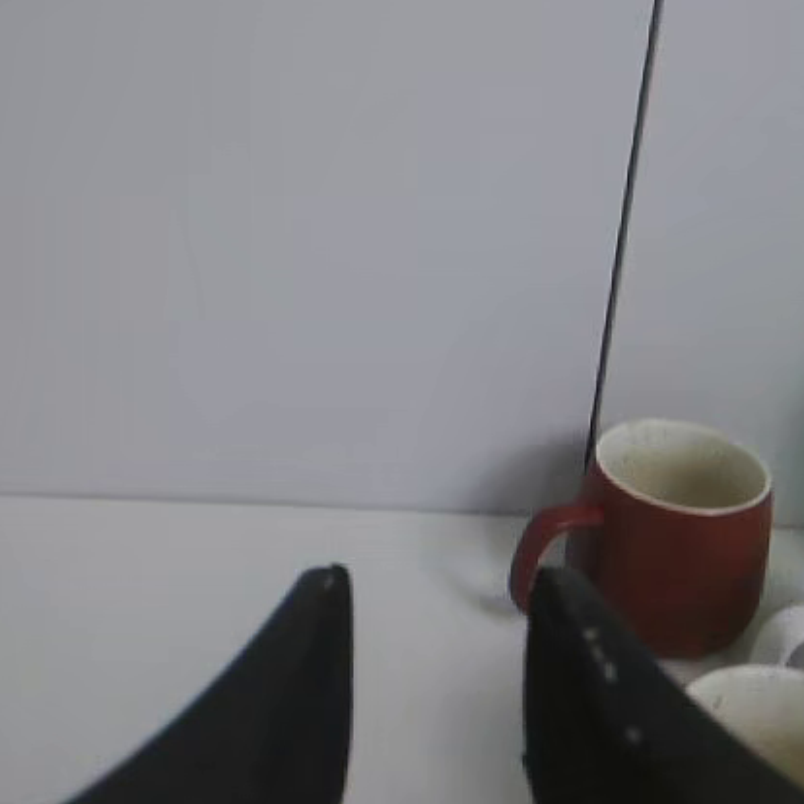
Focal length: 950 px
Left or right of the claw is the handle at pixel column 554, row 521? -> Right.
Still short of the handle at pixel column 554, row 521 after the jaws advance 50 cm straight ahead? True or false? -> False.
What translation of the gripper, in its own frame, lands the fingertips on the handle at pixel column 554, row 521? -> 5.6 cm right, 13.4 cm down, 26.7 cm forward.
